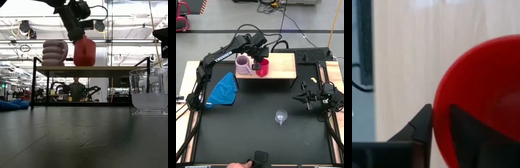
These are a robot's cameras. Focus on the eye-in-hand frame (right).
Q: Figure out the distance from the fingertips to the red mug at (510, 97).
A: 65mm
